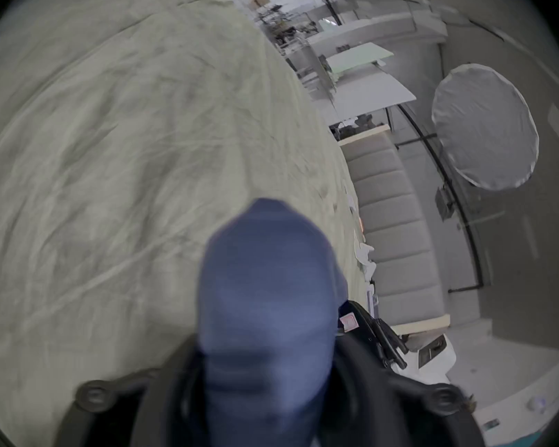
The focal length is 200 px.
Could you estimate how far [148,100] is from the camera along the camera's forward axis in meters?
0.085

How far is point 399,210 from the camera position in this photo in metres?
0.907

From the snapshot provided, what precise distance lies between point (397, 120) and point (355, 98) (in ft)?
24.659

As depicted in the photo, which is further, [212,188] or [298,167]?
[298,167]

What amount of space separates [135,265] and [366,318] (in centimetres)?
21.5

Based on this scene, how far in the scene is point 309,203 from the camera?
29.9cm

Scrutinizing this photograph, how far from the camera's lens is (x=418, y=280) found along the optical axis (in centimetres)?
75.1

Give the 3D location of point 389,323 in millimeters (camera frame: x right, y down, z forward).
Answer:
(516, 456, 743)

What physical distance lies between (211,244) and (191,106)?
10.3cm

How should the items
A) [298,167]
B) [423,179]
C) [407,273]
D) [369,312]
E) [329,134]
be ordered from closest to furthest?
1. [298,167]
2. [369,312]
3. [407,273]
4. [329,134]
5. [423,179]

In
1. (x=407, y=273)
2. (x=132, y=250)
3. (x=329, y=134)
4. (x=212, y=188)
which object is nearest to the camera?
(x=132, y=250)

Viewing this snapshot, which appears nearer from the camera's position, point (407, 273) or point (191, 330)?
point (191, 330)

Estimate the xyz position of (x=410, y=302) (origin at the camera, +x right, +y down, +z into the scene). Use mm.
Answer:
(611, 355, 736)

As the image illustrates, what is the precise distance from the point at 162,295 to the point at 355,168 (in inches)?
47.79

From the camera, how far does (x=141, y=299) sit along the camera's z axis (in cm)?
6.4

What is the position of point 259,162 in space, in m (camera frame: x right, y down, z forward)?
(-0.019, -0.060, 0.187)

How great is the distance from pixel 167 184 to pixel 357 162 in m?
1.214

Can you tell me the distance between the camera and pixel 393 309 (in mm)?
764

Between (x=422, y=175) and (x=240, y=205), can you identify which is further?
(x=422, y=175)

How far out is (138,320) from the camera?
6.0cm

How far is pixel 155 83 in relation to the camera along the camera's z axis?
0.299 feet

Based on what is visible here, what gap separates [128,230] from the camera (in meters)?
0.066

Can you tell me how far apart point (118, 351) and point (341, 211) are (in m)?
0.574
